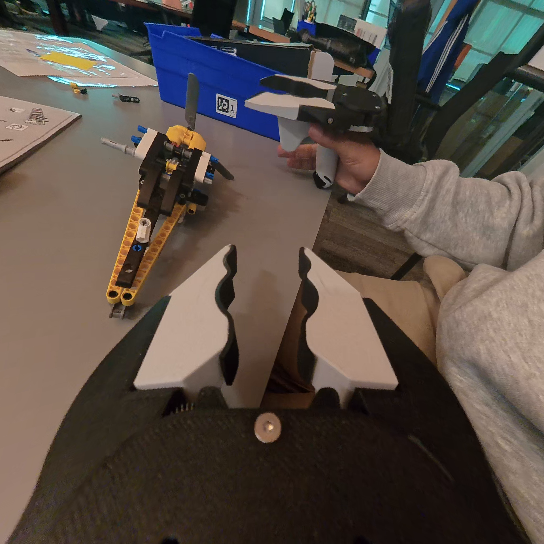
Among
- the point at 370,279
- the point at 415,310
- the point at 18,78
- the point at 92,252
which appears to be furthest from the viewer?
the point at 18,78

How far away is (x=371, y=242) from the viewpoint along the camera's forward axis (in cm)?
162.9

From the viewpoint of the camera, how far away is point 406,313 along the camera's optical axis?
245 mm

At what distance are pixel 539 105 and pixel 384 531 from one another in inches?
166.28

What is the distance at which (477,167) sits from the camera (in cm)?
300.3

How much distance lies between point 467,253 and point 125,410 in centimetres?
39.9

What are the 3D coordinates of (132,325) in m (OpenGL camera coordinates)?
(-0.094, -0.036, -0.154)

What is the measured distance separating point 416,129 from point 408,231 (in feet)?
5.91

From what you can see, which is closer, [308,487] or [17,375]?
[308,487]

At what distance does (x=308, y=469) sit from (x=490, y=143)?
13.900ft

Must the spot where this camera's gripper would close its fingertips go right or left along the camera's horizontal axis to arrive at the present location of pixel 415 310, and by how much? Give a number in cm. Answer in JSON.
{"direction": "right", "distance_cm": 15.6}

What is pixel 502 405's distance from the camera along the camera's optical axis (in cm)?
14.6

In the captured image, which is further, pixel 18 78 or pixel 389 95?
pixel 18 78

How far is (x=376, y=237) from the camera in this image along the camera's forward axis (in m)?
1.70

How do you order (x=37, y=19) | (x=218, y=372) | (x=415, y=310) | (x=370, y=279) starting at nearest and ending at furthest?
(x=218, y=372), (x=415, y=310), (x=370, y=279), (x=37, y=19)

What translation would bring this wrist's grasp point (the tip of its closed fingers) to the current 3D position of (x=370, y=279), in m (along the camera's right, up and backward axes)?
(0.122, -0.024, -0.131)

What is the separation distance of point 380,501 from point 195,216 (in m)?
0.25

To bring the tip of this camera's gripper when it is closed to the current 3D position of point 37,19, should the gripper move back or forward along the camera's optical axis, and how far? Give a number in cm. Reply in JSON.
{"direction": "forward", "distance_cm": 297.4}

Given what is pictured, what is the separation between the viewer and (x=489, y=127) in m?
3.08

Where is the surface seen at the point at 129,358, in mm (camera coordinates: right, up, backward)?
(-43, -26, -69)

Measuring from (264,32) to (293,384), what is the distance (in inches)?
72.73

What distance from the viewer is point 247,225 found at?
258 millimetres

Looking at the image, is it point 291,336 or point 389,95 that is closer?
point 291,336

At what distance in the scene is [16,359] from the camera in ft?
0.41

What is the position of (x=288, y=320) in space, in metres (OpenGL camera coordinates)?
(0.013, -0.039, -0.188)

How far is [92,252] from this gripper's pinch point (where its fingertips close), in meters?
0.15

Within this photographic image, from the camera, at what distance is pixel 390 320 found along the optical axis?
0.08 metres
